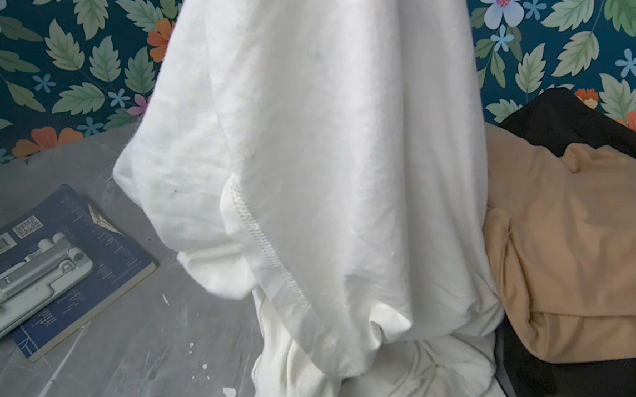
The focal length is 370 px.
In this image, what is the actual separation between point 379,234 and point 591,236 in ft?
0.677

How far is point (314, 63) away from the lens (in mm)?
163

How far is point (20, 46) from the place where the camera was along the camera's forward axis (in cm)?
60.8

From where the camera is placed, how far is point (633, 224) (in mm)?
282

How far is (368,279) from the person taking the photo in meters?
0.199

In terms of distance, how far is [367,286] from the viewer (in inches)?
7.96

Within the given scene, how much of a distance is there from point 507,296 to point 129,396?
0.341m

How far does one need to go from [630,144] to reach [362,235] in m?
0.451

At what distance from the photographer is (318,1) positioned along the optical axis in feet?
0.535

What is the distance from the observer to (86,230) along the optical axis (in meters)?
0.486

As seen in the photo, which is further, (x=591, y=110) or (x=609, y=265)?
(x=591, y=110)

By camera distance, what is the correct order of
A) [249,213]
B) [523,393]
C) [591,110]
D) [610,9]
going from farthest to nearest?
[591,110] > [610,9] > [523,393] > [249,213]

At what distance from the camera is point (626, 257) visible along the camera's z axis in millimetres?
265

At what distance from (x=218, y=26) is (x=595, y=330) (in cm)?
30.9

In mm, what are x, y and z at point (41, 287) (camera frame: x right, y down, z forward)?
(-282, 86, 416)

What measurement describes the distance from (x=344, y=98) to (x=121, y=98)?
664mm

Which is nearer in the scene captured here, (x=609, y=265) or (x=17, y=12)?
(x=609, y=265)

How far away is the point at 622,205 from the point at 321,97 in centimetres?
29.9

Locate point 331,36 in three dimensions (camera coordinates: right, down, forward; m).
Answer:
(0.007, -0.065, 0.161)

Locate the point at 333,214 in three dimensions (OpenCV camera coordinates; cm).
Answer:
(0.9, 0.7, 19.0)

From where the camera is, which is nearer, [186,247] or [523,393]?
[186,247]

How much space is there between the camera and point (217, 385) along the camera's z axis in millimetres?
351

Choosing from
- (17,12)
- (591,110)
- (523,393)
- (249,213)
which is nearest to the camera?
(249,213)
